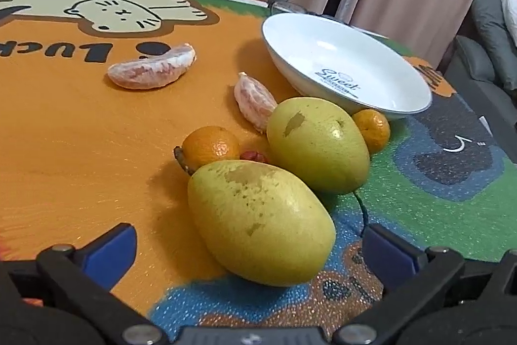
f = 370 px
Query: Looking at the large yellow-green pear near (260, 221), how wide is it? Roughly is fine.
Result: ~8 centimetres.
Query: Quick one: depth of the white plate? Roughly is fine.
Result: ~44 centimetres.
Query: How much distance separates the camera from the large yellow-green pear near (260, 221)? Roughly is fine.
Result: ~17 centimetres.
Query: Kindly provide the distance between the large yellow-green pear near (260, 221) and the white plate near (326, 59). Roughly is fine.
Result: ~32 centimetres.
